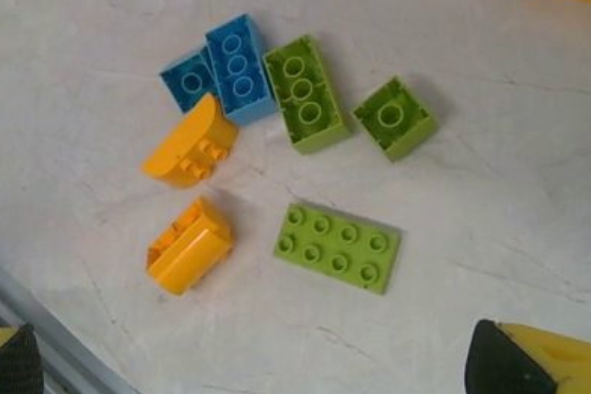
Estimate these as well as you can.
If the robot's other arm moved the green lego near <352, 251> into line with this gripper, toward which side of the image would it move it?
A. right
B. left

B

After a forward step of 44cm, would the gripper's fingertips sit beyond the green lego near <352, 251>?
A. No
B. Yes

B

